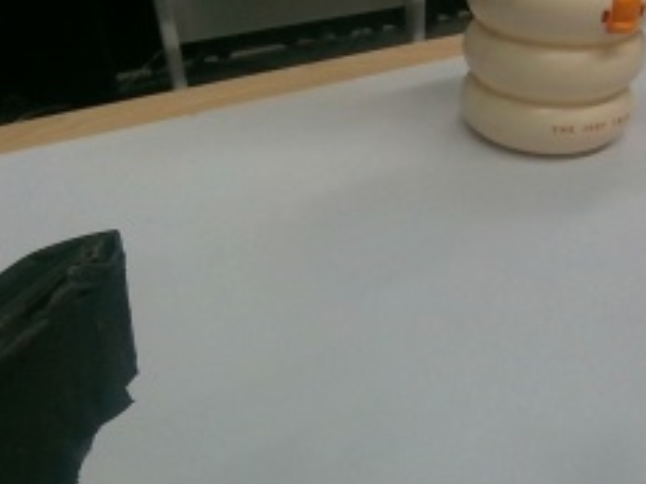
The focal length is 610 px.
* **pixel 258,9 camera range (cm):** 170.4
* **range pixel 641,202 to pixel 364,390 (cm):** 18.4
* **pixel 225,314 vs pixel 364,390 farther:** pixel 225,314
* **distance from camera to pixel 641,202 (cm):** 29.8
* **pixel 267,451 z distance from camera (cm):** 20.2
